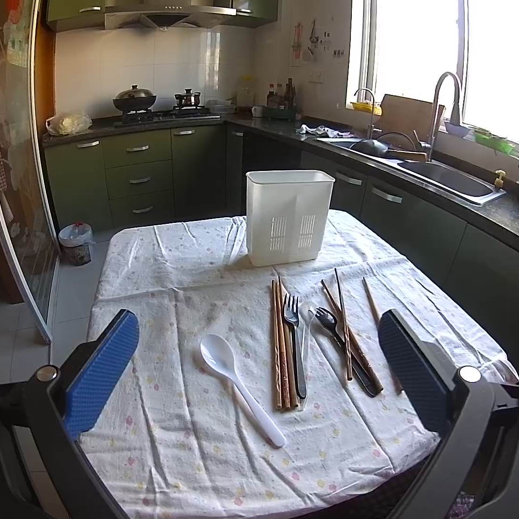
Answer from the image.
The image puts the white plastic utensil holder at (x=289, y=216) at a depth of 48.1 centimetres.
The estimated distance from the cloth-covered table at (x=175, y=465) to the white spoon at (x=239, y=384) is 12.2 centimetres.
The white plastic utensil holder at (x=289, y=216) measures 14.3 centimetres across.
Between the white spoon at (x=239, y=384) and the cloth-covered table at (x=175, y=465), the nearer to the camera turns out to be the cloth-covered table.
